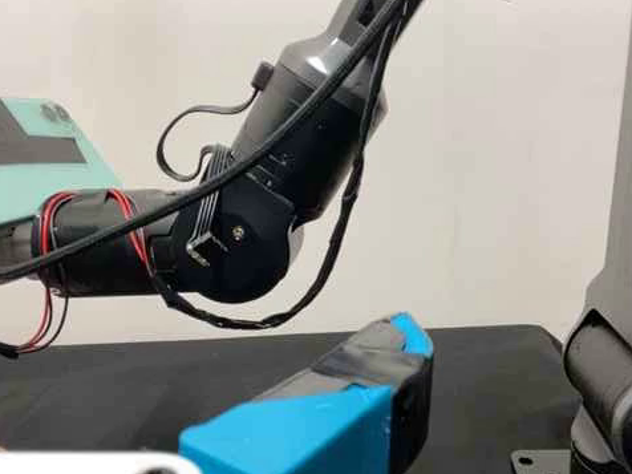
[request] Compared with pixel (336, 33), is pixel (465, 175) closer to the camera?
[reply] no
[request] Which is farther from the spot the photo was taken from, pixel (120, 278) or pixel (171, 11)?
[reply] pixel (171, 11)
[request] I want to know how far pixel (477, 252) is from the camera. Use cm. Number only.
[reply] 72.2
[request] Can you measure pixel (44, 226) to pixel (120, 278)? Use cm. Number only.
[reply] 4.6
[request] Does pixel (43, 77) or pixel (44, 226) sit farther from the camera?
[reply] pixel (43, 77)
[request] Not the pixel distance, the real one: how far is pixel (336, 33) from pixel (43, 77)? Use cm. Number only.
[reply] 53.2
